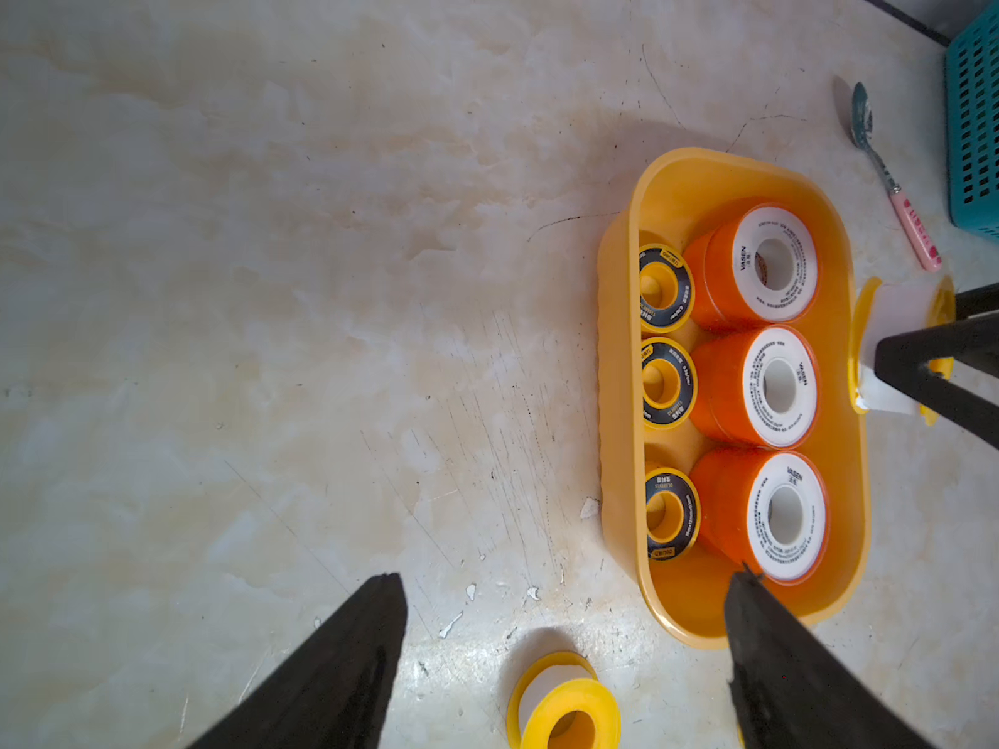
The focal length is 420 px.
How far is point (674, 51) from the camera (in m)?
0.313
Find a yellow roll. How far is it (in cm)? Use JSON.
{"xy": [565, 717], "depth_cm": 22.9}
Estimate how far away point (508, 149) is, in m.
0.259
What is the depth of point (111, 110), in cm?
19.2
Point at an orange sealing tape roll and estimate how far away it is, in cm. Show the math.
Location: (761, 490)
Edge pixels: (701, 516), (827, 516)
Span in pixels = 827 − 701 = 126 px
Actual span ≈ 7.6 cm
Depth = focal length × actual span ÷ span in pixels = 420 × 7.6 ÷ 126 = 25.3 cm
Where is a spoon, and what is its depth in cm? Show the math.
Location: (862, 116)
Edge pixels: (852, 100), (929, 271)
Span in pixels = √((929 − 852)² + (271 − 100)²) = 188 px
Actual span ≈ 16.2 cm
Depth = focal length × actual span ÷ span in pixels = 420 × 16.2 ÷ 188 = 36.2 cm
